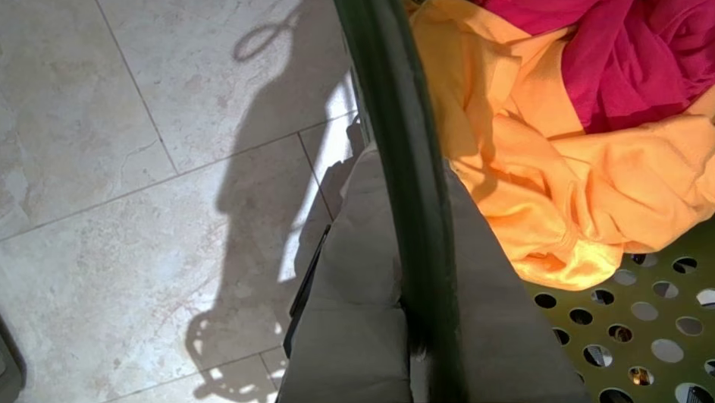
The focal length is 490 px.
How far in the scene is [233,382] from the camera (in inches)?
36.24

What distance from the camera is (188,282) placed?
0.885 meters

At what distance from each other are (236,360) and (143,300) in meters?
0.201

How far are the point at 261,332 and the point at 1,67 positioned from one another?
0.614m

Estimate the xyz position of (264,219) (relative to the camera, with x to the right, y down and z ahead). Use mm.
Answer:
(-164, 30, 855)

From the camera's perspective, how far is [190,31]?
0.773 meters

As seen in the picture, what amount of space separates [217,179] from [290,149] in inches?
5.29

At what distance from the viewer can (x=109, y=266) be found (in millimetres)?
880

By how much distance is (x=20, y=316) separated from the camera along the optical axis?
906mm

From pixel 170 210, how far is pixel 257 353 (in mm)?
302

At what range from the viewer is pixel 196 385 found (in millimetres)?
923

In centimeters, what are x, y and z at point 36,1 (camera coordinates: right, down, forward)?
(-50.3, -31.3, 75.6)

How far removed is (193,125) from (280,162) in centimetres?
15.6

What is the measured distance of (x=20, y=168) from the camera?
0.830m

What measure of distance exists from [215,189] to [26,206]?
1.090 ft

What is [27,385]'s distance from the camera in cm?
93.7

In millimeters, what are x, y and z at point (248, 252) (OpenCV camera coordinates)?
(-195, 88, 869)

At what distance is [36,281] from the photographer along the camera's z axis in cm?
88.7
